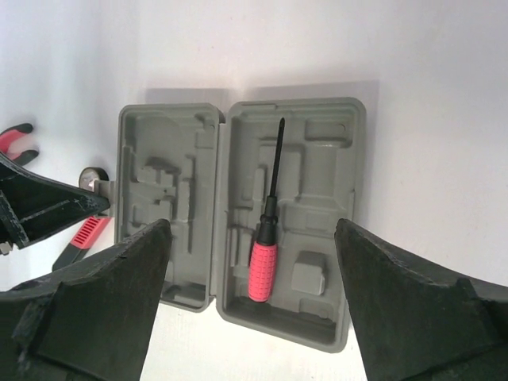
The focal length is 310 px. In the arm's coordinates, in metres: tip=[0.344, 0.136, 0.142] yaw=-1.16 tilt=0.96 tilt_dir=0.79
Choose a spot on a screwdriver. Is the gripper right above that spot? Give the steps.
Screwdriver: pixel (263, 255)
Where the gripper would land: (321, 206)
Offset right in the picture: about -0.044 m
Offset up in the picture: about -0.043 m
Picture right, in the arm's axes = (cos(yaw), sin(yaw)) = (cos(-1.16), sin(-1.16)) = (0.399, -0.917)
Picture up, in the arm's axes = (-sin(yaw), cos(yaw)) = (0.917, 0.399)
Move = offset right * picture right + offset up * picture up = -0.044 * (0.399, -0.917) + (-0.043) * (0.917, 0.399) = (-0.057, 0.023) m
Target = tip + move = (0.344, 0.136) + (-0.057, 0.023) = (0.287, 0.159) m
Distance to move = sqrt((-0.057)^2 + 0.023^2) = 0.061 m
Lined up (within 0.02 m)? 0.061 >= 0.02, so no
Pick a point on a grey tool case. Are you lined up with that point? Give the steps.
Grey tool case: pixel (193, 170)
Where the gripper would land: (321, 206)
Offset right in the picture: about -0.127 m
Offset up in the picture: about 0.031 m
Picture right, in the arm's axes = (cos(yaw), sin(yaw)) = (cos(-1.16), sin(-1.16)) = (0.399, -0.917)
Picture up, in the arm's axes = (-sin(yaw), cos(yaw)) = (0.917, 0.399)
Move = offset right * picture right + offset up * picture up = -0.127 * (0.399, -0.917) + 0.031 * (0.917, 0.399) = (-0.022, 0.129) m
Target = tip + move = (0.344, 0.136) + (-0.022, 0.129) = (0.322, 0.265) m
Distance to move = sqrt((-0.022)^2 + 0.129^2) = 0.131 m
Lined up (within 0.02 m)? 0.131 >= 0.02, so no
